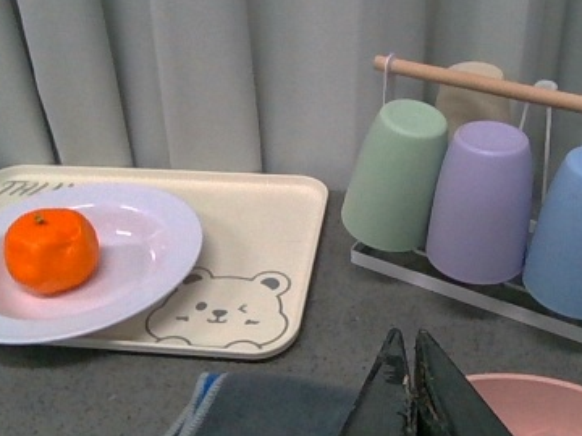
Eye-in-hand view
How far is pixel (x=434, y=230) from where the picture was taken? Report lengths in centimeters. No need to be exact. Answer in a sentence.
Along the camera's viewing axis, pixel (x=434, y=230) is 49 cm out.
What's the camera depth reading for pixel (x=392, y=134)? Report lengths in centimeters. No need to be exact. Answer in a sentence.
The scene depth at pixel (x=392, y=134) is 47 cm.
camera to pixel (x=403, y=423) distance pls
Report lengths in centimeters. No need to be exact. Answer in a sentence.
The z-distance from the camera to pixel (x=403, y=423) is 8 cm.
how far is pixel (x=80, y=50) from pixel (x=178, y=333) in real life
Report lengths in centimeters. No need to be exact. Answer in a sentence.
As the crow flies, pixel (x=178, y=333) to pixel (x=80, y=50) is 31 cm.
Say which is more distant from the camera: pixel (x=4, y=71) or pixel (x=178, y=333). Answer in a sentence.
Of pixel (x=4, y=71) and pixel (x=178, y=333), the more distant from the viewpoint is pixel (x=4, y=71).
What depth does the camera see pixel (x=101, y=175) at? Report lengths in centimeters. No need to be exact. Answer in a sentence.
The image puts pixel (x=101, y=175) at a depth of 74 cm.
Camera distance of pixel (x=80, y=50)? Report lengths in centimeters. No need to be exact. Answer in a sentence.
In this image, the depth of pixel (x=80, y=50) is roughly 65 cm.
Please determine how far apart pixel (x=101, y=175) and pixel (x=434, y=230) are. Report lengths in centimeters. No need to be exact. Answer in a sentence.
From pixel (x=101, y=175) to pixel (x=434, y=230) it is 42 cm.
